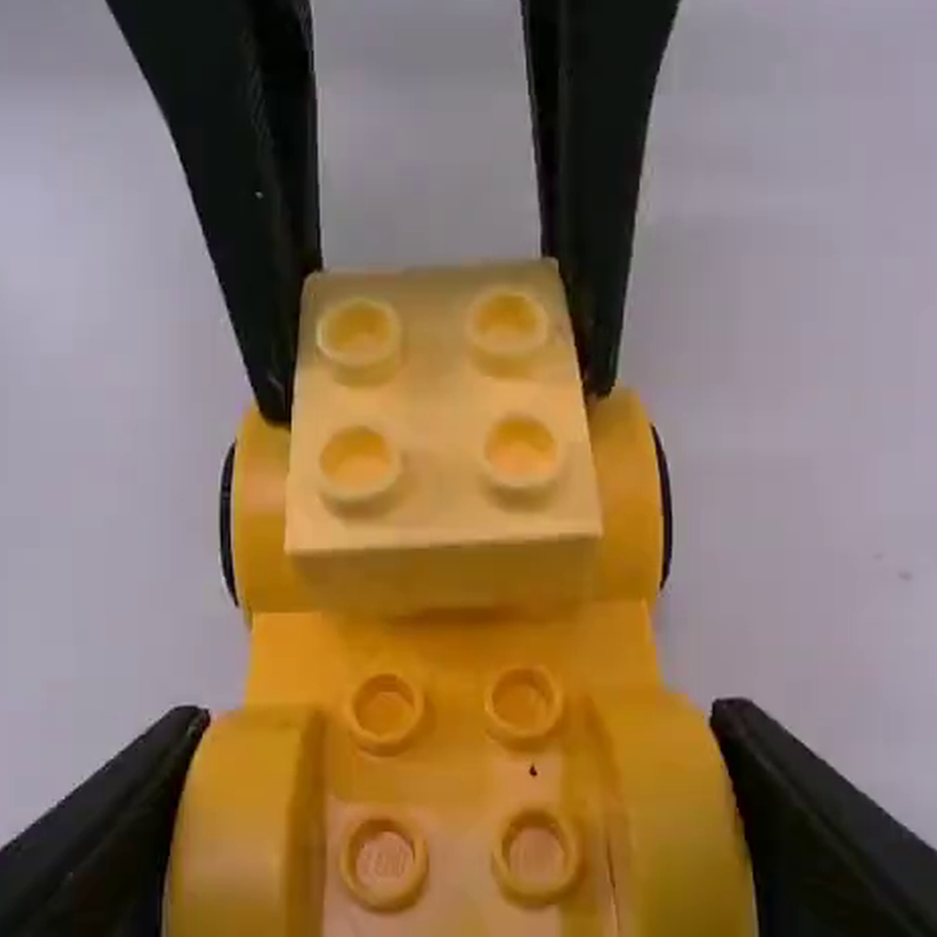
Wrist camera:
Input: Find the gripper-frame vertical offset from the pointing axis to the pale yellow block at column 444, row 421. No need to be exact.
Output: 4 cm up.
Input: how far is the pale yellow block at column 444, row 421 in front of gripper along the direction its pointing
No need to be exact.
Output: 1 cm.
